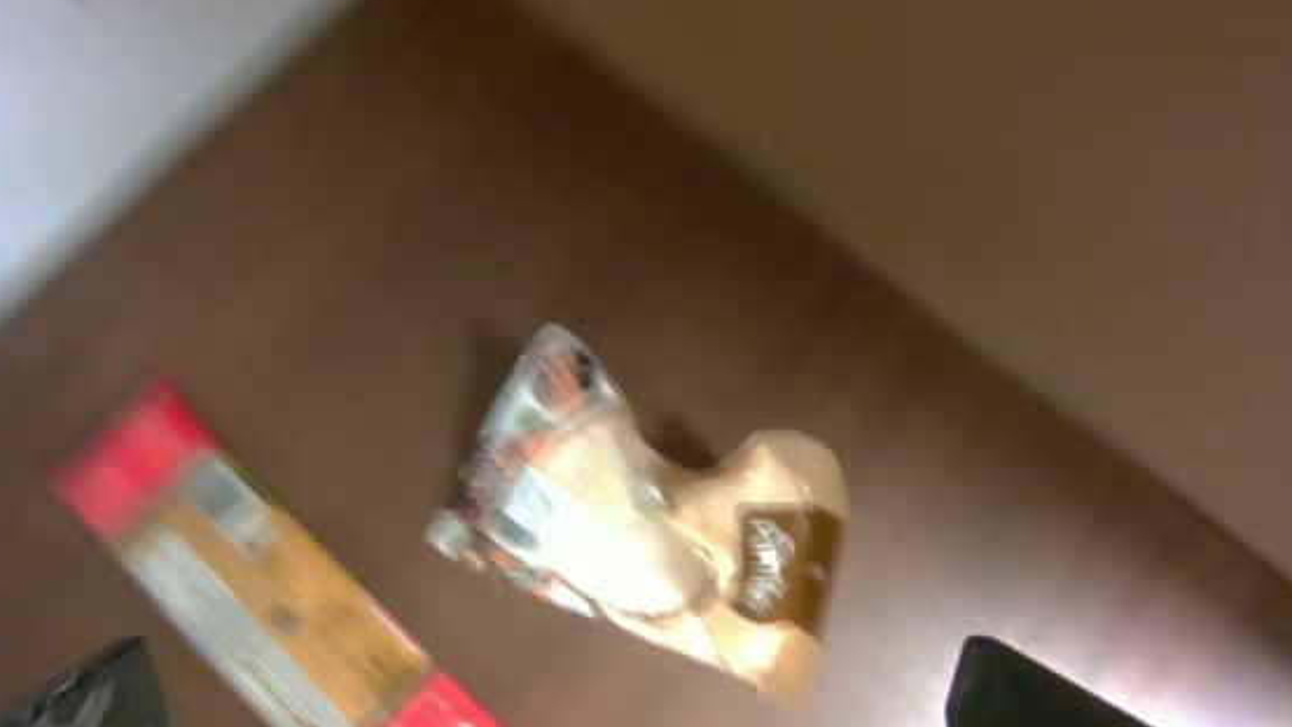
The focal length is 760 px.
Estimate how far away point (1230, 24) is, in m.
0.266
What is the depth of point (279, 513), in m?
0.435
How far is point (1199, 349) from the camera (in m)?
0.380
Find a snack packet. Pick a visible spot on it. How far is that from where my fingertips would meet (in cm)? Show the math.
Where the fingertips would meet: at (562, 679), depth ≈ 9.5 cm
Snack packet: at (681, 552), depth ≈ 42.0 cm
Forward = object depth - fingertip depth = 42.0 - 9.5 = 32.5 cm
Right of the fingertips ≈ 6.5 cm
Down from the fingertips ≈ 4.9 cm
Total distance = sqrt(forward^2 + right^2 + down^2) = sqrt(32.5^2 + 6.5^2 + 4.9^2) = 33.5 cm
